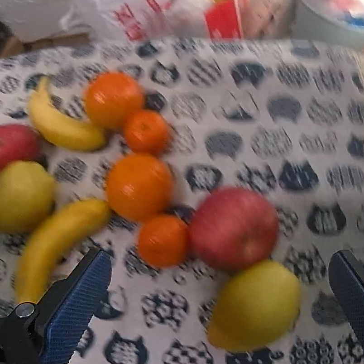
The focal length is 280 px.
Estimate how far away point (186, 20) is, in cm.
58.1
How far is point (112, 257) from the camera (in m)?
0.252
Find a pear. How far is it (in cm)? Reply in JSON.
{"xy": [257, 305], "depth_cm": 17.8}
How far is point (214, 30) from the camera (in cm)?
62.0
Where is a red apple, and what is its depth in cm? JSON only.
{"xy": [234, 228], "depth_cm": 19.8}
